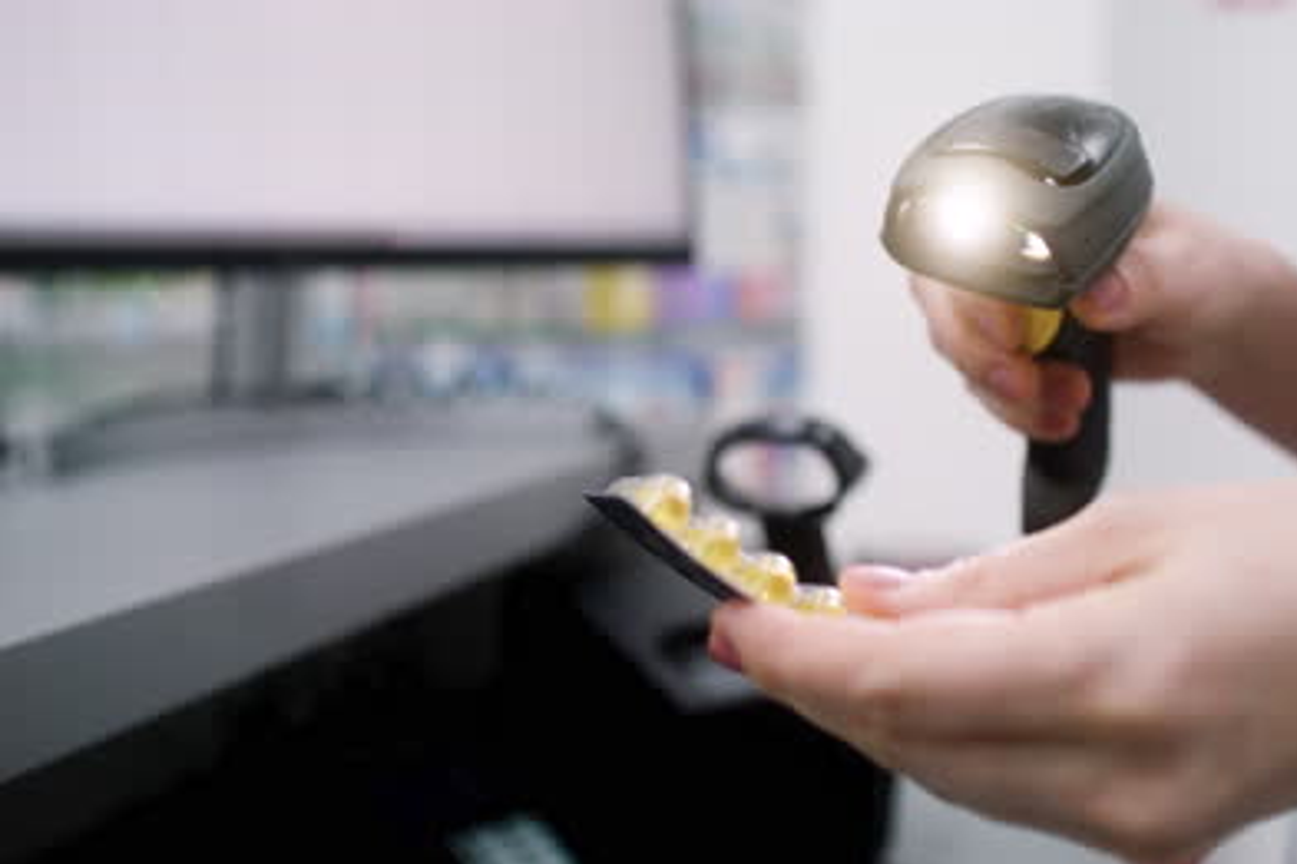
### closer one? the handheld barcode scanner located at 1030,246 / the blister pack of pills located at 706,544
Reply in plain English.
Between the blister pack of pills located at 706,544 and the handheld barcode scanner located at 1030,246, the nearer to the camera turns out to be the blister pack of pills.

### Would you mind estimating how wide the handheld barcode scanner located at 1030,246 is? Reply in plain English.
The span of the handheld barcode scanner located at 1030,246 from edge to edge is 0.075 m.

